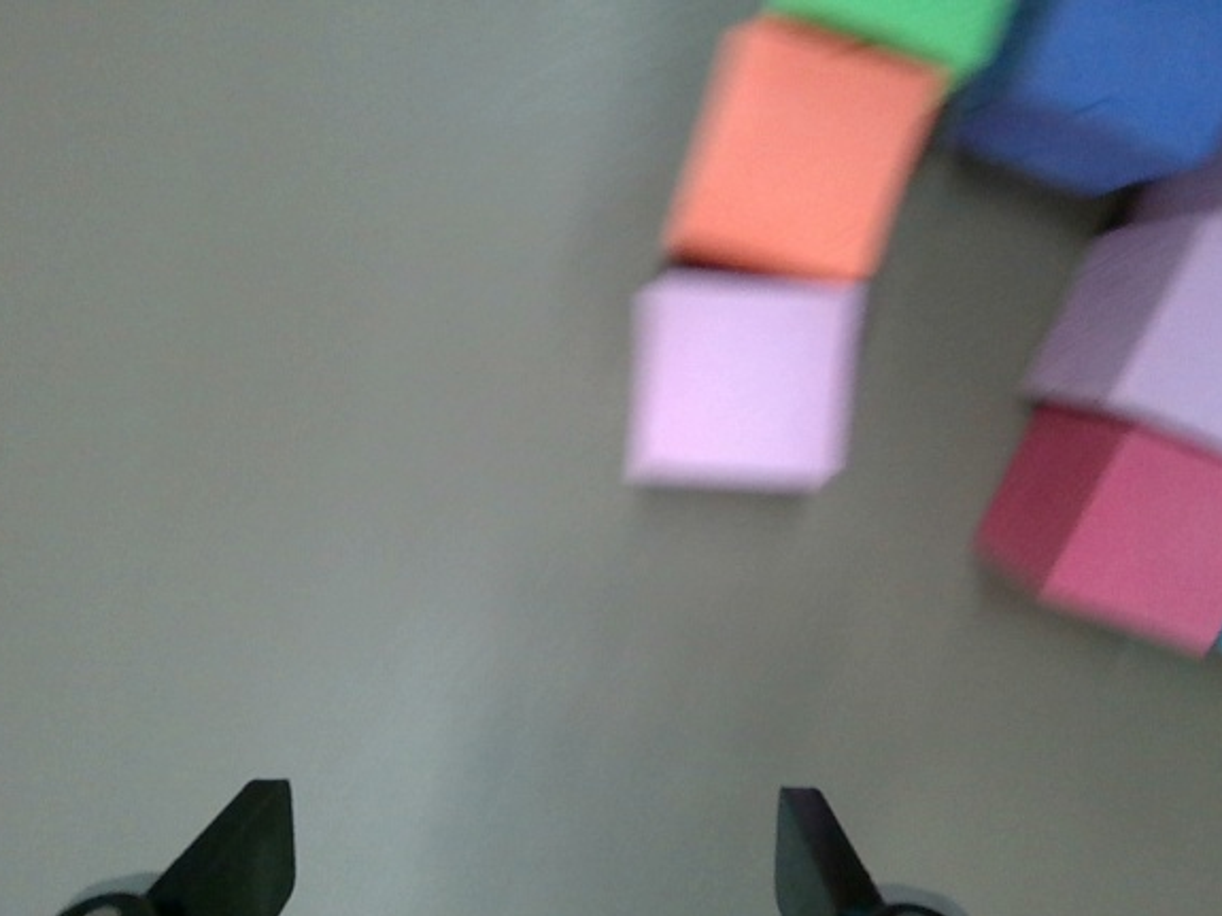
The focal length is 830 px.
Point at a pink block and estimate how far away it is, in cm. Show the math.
Location: (1131, 530)
Opposite edges: (1093, 618), (1162, 437)
Size in the image = √((1162 - 1093)² + (618 - 437)²) = 194 px
Physical size ≈ 6.1 cm
Depth = focal length × physical size / size in the image = 830 × 6.1 / 194 = 26.1 cm
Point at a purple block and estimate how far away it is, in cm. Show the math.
Location: (1157, 341)
Opposite edges: (1144, 422), (1207, 217)
Size in the image = √((1207 - 1144)² + (422 - 217)²) = 214 px
Physical size ≈ 6.2 cm
Depth = focal length × physical size / size in the image = 830 × 6.2 / 214 = 24.0 cm
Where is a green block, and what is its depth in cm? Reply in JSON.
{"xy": [953, 32], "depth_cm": 23.4}
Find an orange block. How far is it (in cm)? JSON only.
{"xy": [817, 122], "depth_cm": 24.1}
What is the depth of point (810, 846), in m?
0.128
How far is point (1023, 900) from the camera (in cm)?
36.0
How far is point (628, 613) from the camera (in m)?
0.339
